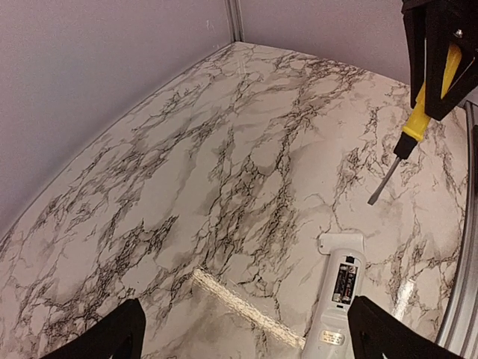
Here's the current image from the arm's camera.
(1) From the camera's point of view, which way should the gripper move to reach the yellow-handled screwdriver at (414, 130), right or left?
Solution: Right.
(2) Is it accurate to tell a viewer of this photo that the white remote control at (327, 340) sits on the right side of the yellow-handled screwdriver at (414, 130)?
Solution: No.
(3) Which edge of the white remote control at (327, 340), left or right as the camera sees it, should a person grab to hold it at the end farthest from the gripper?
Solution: Right.
